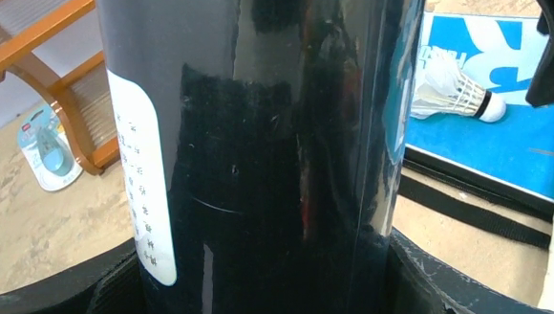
Estimate the camera's range to the long black tube at (262, 98). A rough figure will do.
The camera is 66 mm from the long black tube at (262, 98).
hey which is further back, the spot at (23, 68) or the spot at (353, 219)
The spot at (23, 68) is further away.
How far into the scene is the spot at (152, 96), counting from the camera? A rough figure will do.
71 mm or so.
For this image, determine the depth of the spot at (336, 219). A rough figure will do.
Roughly 79 mm from the viewpoint.
what depth is the spot at (164, 82) at
A rough figure will do.
That's 69 mm.
Work out how far the spot at (209, 98) is from the camera's viewpoint. A rough figure will do.
Close to 67 mm.
Estimate the camera's range to the spot at (250, 17). A rough figure will do.
Roughly 61 mm from the viewpoint.
